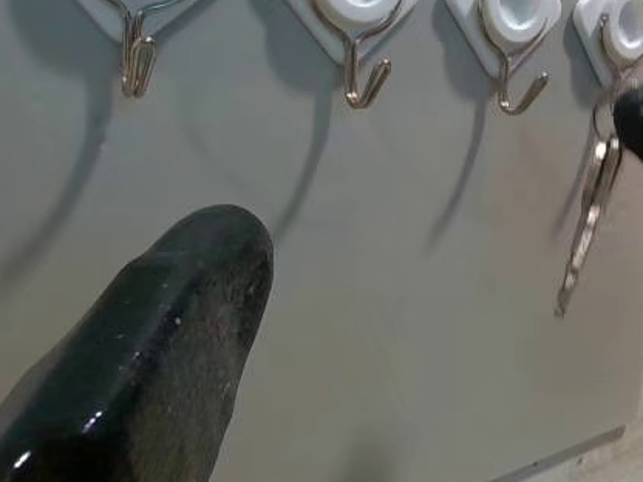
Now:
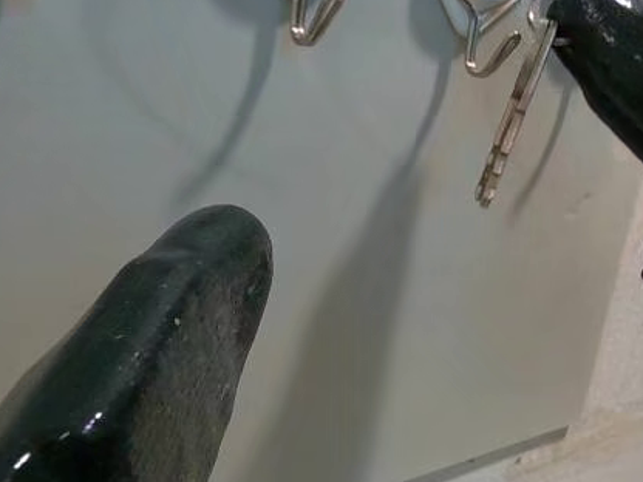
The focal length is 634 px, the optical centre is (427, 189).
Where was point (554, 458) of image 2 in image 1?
[614, 456]
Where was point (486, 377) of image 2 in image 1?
[542, 385]
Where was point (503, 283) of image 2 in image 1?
[551, 296]
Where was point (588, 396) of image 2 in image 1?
[641, 394]
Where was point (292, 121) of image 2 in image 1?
[352, 172]
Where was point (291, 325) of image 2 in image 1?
[364, 352]
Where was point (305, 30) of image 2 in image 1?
[358, 95]
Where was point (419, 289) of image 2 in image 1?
[475, 309]
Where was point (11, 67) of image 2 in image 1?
[120, 157]
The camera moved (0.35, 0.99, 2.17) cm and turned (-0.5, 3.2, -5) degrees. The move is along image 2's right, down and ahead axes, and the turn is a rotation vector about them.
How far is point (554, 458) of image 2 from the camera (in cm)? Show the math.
Same point in image 1: (614, 456)
Lens distortion: small
With the camera's turn undone = (614, 456) rotated by (0.5, -3.2, 5) degrees = (552, 459)
Disparity in x = 552 - 554 = -2 px, too small to triangulate
Estimated depth: about 32.3 cm
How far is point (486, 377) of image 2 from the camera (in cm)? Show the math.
Same point in image 1: (542, 385)
Lens distortion: small
With the camera's turn undone = (542, 385) rotated by (0.5, -3.2, 5) degrees = (489, 385)
Disparity in y = 385 - 377 = 8 px, too small to triangulate
Estimated depth: about 26.7 cm
